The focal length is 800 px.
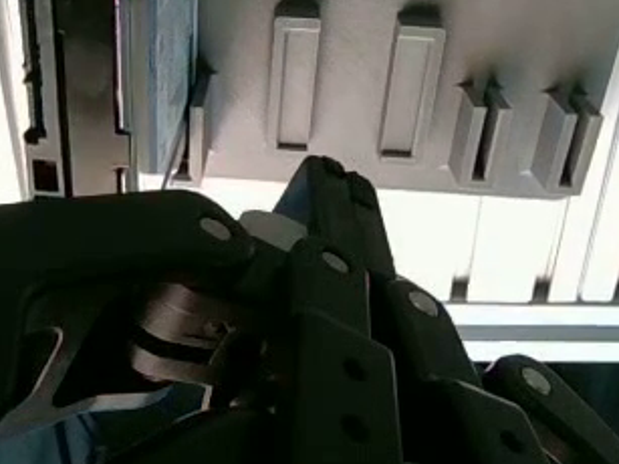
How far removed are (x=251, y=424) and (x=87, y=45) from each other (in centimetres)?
10.6

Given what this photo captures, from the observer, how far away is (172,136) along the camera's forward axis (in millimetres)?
259

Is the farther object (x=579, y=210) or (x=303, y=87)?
(x=579, y=210)

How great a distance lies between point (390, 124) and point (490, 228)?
0.255 feet

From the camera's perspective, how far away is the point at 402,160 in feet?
1.094

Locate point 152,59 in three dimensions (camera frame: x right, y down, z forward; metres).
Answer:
(-0.040, -0.044, 0.203)

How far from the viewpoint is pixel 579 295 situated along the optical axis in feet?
1.282

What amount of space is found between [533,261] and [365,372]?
11.87 inches

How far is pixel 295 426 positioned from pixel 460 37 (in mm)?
261

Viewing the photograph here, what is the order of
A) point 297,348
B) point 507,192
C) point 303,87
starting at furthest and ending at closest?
1. point 507,192
2. point 303,87
3. point 297,348

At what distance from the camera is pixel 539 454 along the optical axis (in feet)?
0.307

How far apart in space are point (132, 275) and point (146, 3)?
105 mm

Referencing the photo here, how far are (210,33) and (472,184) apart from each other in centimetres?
12.1

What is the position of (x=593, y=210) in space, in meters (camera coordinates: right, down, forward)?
(0.128, -0.009, 0.367)

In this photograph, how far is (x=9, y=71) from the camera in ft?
1.066

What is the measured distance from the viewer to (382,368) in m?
0.097

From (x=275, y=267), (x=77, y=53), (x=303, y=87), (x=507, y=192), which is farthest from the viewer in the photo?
(x=507, y=192)

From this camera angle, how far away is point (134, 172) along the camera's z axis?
0.615 ft

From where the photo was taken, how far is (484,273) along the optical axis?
382 mm

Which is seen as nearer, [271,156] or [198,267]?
[198,267]

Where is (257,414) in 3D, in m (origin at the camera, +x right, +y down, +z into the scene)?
(-0.006, 0.021, 0.092)

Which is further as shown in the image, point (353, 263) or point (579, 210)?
point (579, 210)

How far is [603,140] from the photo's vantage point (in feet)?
1.144
